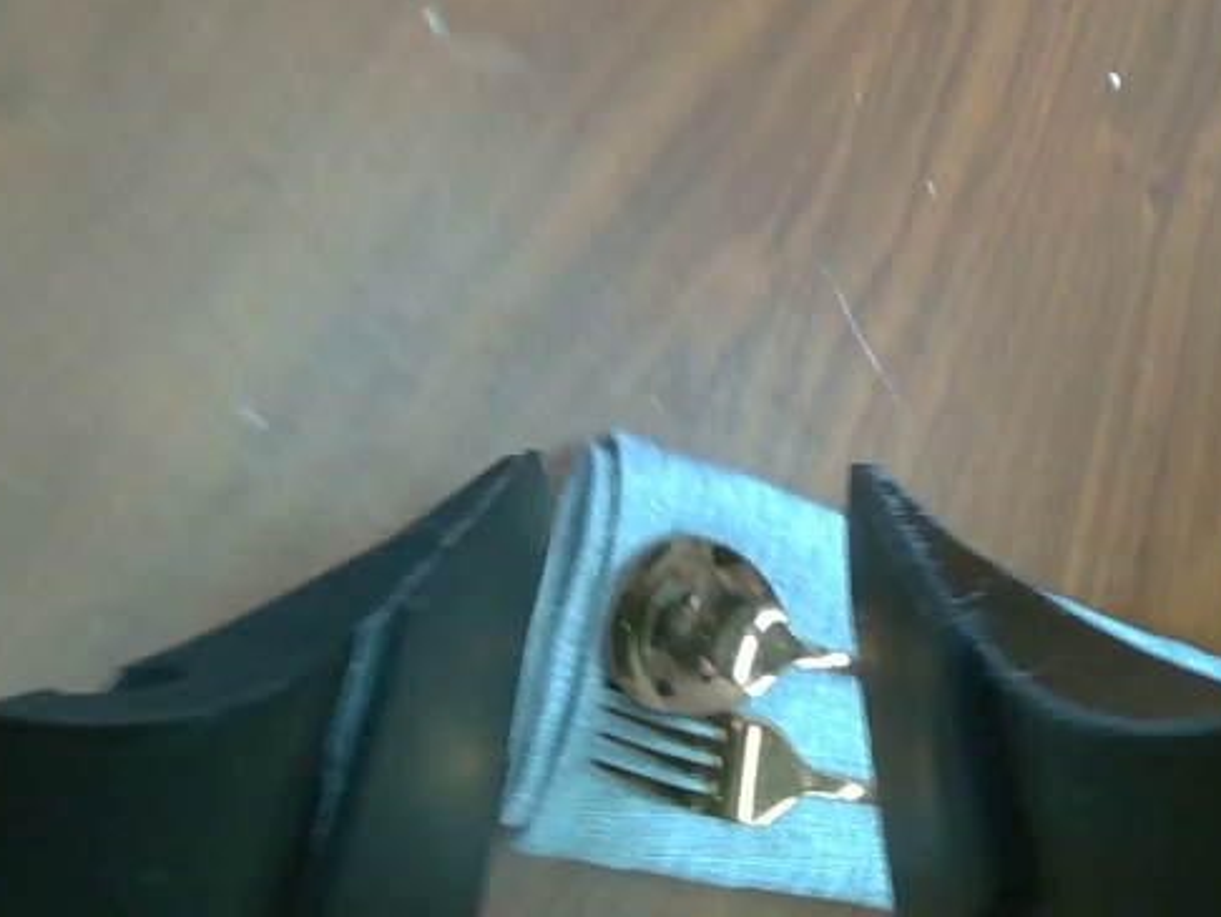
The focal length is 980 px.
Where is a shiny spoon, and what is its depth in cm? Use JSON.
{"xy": [699, 629], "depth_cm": 20.9}
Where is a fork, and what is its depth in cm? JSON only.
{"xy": [739, 767], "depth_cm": 22.1}
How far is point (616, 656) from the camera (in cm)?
21.1
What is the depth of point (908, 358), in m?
0.294
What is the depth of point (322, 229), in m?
0.230
